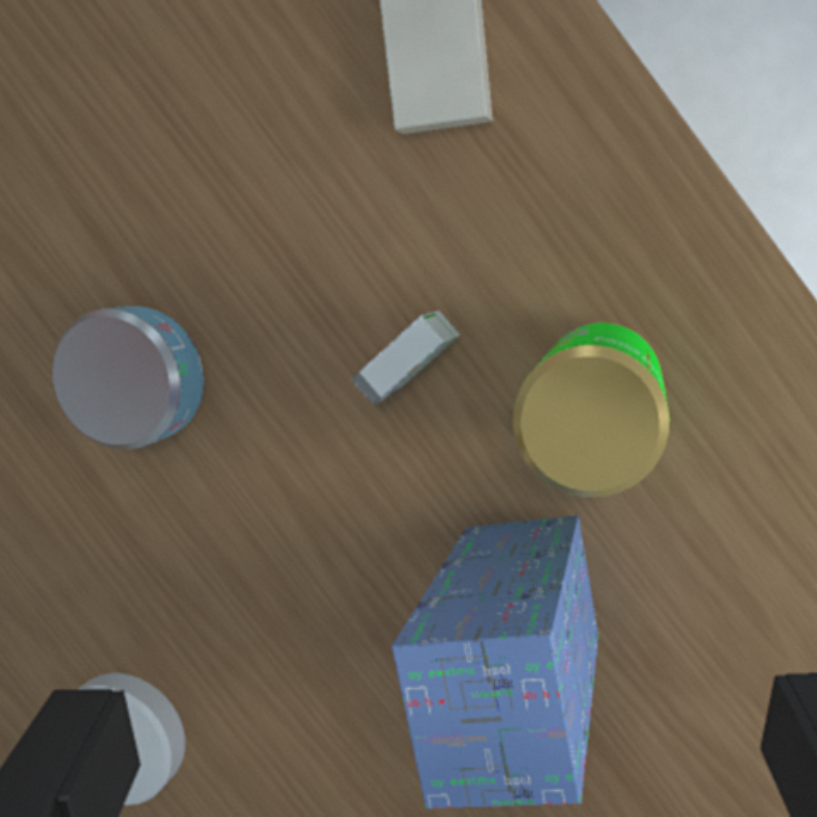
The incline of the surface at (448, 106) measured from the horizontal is 0°.
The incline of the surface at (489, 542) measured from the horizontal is 90°.
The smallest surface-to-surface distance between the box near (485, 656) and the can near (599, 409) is 1.9 inches.
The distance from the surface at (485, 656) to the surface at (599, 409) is 4.4 inches.
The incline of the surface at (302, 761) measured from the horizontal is 0°.
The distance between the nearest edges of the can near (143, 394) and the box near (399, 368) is 4.3 inches.
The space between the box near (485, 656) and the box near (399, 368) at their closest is 3.6 inches.
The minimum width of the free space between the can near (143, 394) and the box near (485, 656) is 7.2 inches.
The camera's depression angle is 70°.
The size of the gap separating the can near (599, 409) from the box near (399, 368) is 2.1 inches.
